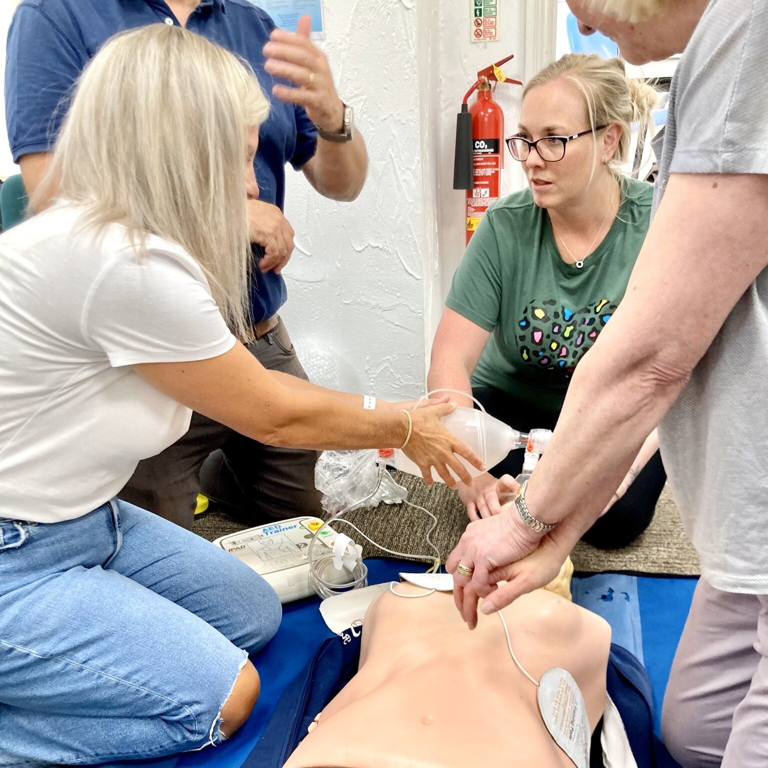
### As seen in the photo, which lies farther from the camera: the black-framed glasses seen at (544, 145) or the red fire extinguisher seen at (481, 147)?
Seen from the camera, of the black-framed glasses seen at (544, 145) and the red fire extinguisher seen at (481, 147) the further one is the red fire extinguisher.

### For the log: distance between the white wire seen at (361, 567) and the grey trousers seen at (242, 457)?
The direct distance between the white wire seen at (361, 567) and the grey trousers seen at (242, 457) works out to 0.40 m.

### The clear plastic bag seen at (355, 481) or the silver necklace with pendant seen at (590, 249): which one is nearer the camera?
Of the clear plastic bag seen at (355, 481) and the silver necklace with pendant seen at (590, 249), the shallower in depth is the silver necklace with pendant.

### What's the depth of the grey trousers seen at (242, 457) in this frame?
The camera is separated from the grey trousers seen at (242, 457) by 2.34 m.

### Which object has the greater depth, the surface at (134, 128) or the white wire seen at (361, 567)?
Of the surface at (134, 128) and the white wire seen at (361, 567), the more distant from the viewpoint is the white wire seen at (361, 567).

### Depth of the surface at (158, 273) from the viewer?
From where the picture was taken, the surface at (158, 273) is about 1.60 m away.

